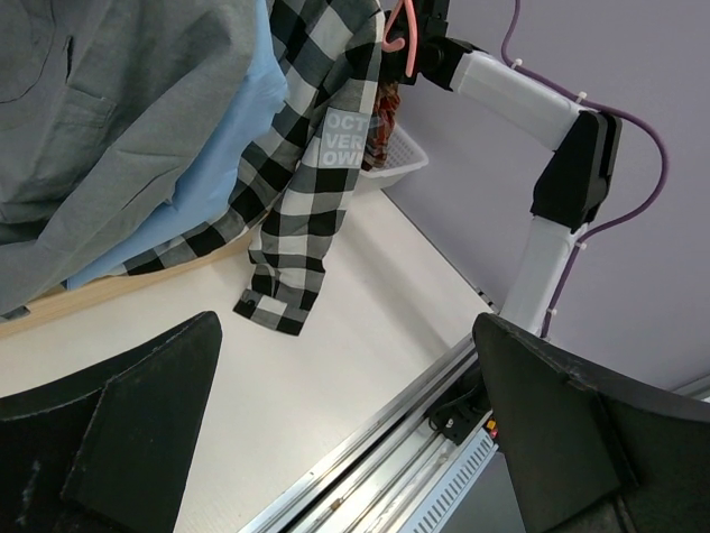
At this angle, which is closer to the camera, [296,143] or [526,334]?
[526,334]

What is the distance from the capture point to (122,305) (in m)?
0.562

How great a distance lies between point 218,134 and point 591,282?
0.774 metres

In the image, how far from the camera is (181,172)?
325 millimetres

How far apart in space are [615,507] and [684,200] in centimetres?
83.2

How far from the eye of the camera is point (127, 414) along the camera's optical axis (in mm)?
87

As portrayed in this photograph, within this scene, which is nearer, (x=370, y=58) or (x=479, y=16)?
(x=370, y=58)

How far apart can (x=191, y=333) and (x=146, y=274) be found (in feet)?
1.610

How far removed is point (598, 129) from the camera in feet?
1.542

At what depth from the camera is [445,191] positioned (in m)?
1.001

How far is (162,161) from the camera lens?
29.7cm

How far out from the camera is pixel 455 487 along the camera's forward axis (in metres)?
0.610

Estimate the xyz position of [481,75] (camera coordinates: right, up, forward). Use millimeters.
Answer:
(161, 243, 554)

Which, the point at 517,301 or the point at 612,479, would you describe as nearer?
the point at 612,479

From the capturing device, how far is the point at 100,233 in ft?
1.115

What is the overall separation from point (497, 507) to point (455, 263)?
0.548 metres

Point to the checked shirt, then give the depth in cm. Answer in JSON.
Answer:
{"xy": [298, 199], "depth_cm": 53.4}

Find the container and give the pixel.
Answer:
(405, 159)

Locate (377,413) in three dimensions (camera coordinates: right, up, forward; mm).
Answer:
(33, -214, 633)
